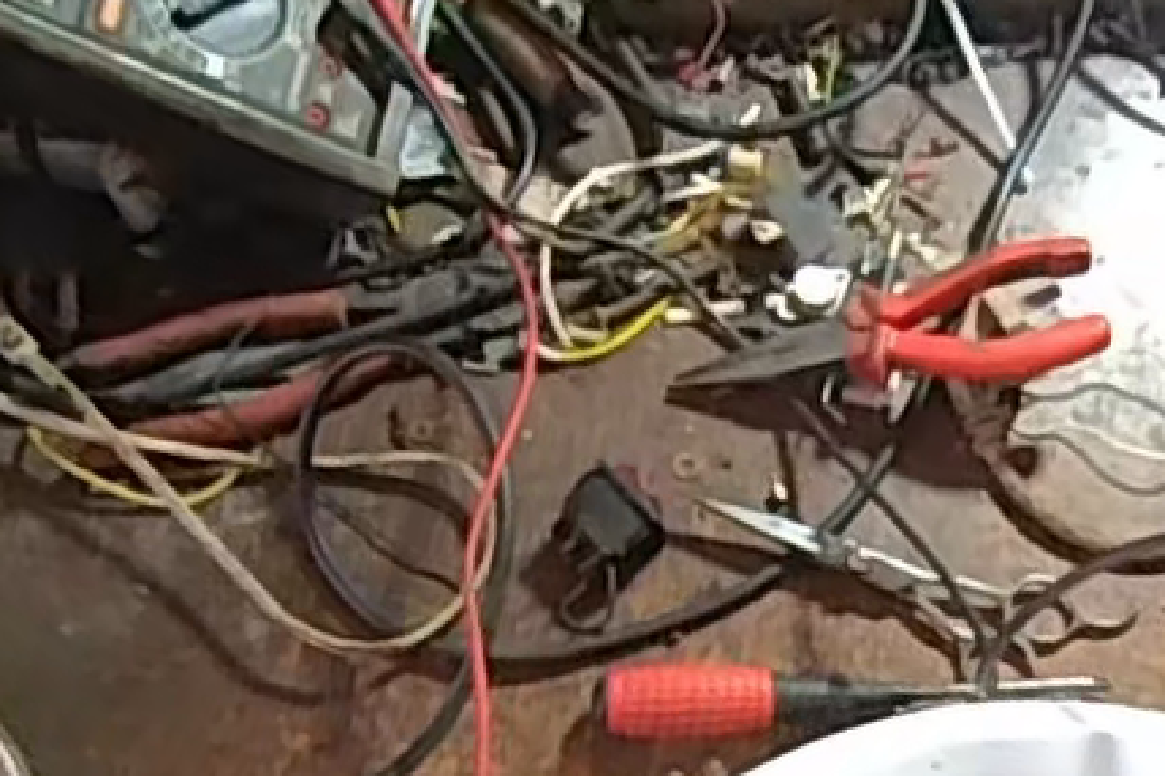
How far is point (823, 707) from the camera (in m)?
0.524
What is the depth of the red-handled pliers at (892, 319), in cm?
57.2
